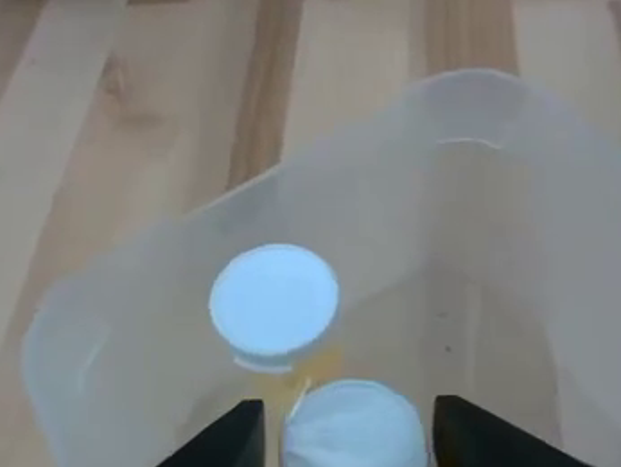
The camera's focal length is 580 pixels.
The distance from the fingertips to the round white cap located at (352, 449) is 1 cm.
